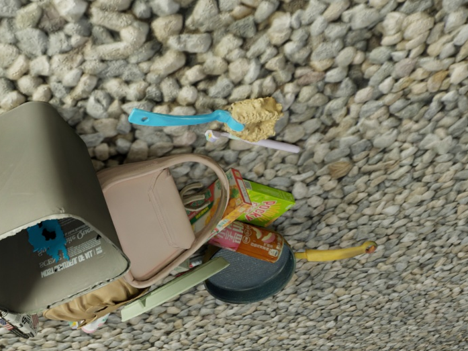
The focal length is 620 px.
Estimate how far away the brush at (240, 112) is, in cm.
90.7
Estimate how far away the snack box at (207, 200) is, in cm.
109.5
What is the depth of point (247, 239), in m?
1.15
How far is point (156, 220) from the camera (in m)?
0.96
